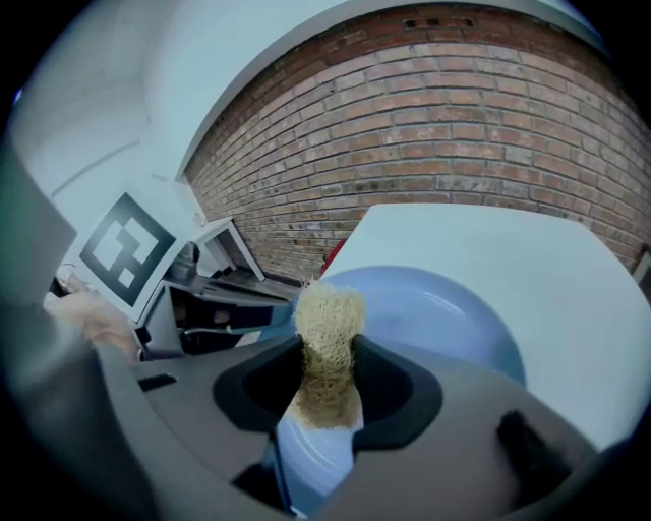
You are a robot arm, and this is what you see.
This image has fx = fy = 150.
estimated depth of the sponge at (328, 327) - 90 millimeters.
estimated depth of the point at (344, 236) - 824 millimeters.
estimated depth of the point at (359, 314) - 96 millimeters.
estimated depth of the point at (459, 185) - 412 millimeters.
